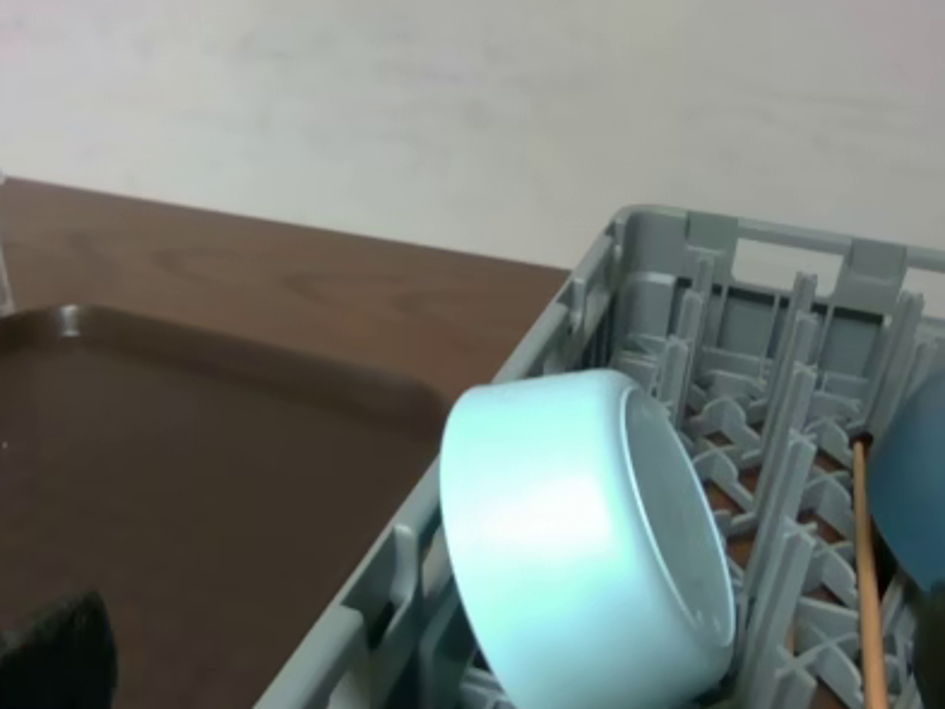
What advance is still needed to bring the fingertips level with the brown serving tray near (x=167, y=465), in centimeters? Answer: about 25.4 centimeters
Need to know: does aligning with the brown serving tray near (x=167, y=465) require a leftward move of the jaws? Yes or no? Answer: yes
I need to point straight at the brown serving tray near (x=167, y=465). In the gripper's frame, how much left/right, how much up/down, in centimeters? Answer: 17.5 centimeters to the left; 13.2 centimeters down
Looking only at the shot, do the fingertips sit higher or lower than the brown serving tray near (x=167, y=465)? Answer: lower
